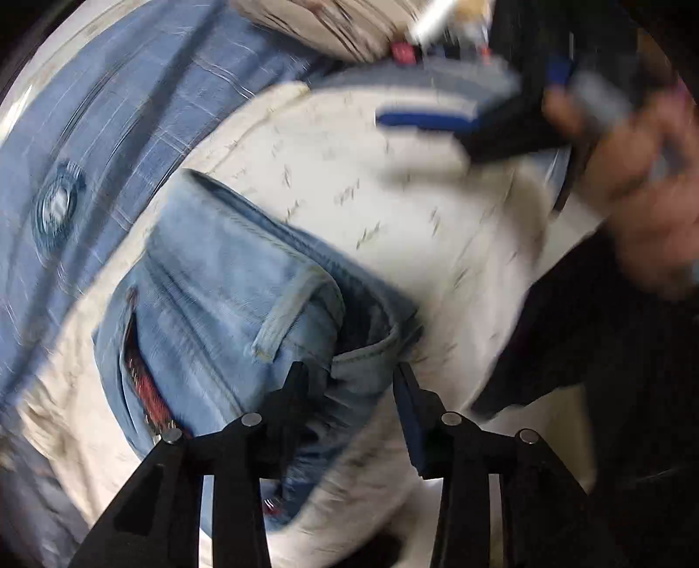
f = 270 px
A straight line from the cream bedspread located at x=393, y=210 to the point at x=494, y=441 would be 172 millimeters long.
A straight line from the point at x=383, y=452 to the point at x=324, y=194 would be 202 millimeters long.
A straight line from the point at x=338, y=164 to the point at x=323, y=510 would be 280 millimeters long.
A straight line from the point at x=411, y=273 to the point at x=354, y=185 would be 94 millimeters long.
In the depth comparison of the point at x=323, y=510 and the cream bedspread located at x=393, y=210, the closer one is the point at x=323, y=510.
